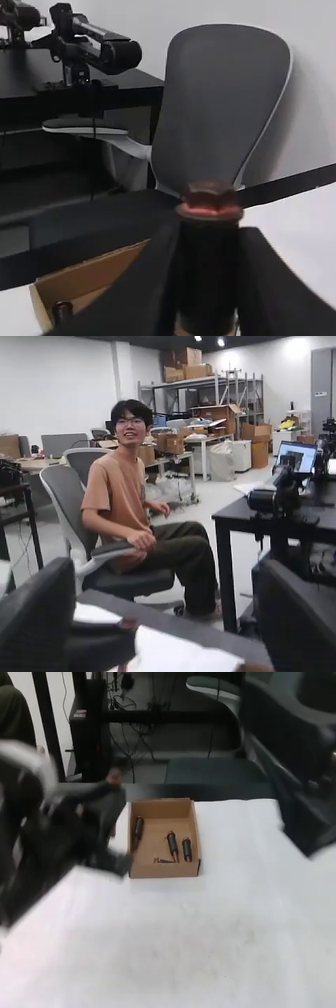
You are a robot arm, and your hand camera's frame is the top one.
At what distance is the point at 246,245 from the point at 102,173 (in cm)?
208.7

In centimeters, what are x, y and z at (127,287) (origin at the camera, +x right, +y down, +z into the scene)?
(-0.8, 2.4, 8.3)

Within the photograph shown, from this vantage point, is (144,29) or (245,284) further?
(144,29)

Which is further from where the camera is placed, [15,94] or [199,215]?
[15,94]

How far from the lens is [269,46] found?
908 mm

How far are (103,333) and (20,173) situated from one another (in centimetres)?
219.3

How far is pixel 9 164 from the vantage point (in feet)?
7.111

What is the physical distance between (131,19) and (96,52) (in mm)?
533

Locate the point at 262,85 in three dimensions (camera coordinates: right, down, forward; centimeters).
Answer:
(22.2, -19.4, 89.5)

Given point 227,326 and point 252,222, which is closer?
point 227,326

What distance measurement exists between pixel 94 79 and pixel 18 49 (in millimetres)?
755

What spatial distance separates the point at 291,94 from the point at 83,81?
64.8cm

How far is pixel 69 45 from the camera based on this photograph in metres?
1.184

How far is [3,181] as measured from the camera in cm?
210.2

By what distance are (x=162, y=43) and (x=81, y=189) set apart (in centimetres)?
96.9

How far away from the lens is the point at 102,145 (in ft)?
6.821

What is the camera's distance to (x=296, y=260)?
1.729 ft

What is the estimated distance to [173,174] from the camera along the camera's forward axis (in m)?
1.197

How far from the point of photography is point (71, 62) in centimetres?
121.6

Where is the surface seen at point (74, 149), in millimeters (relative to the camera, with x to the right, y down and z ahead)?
(-549, -111, 2363)

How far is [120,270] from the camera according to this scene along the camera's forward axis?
0.481m

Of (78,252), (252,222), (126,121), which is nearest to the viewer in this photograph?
(78,252)

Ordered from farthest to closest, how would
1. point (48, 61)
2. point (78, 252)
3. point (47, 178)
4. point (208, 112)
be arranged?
point (47, 178)
point (48, 61)
point (208, 112)
point (78, 252)
